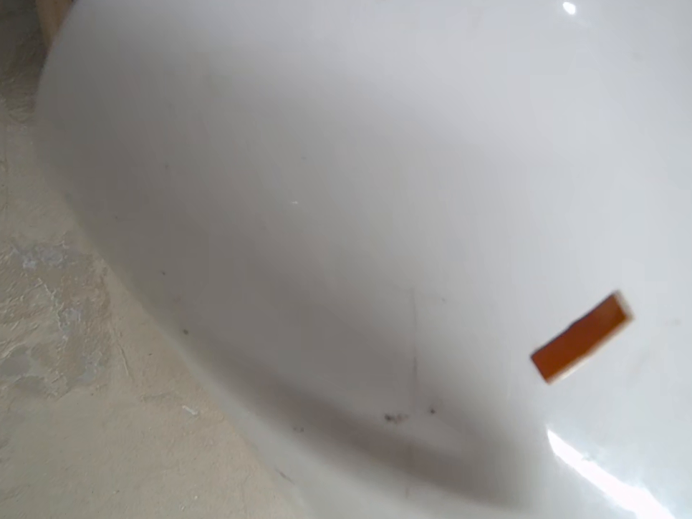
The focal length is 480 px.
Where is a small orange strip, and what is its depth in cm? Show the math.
Pixel: (584, 336)
Edges: (538, 370), (625, 306)
Apparent size = sqrt((625 - 538)^2 + (370 - 306)^2) = 108 px
Physical size ≈ 2.2 cm
Distance = focal length * physical size / apparent size = 480 * 2.2 / 108 = 9.8 cm
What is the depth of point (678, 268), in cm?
10.4
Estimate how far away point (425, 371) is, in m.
0.103
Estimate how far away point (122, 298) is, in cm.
26.4
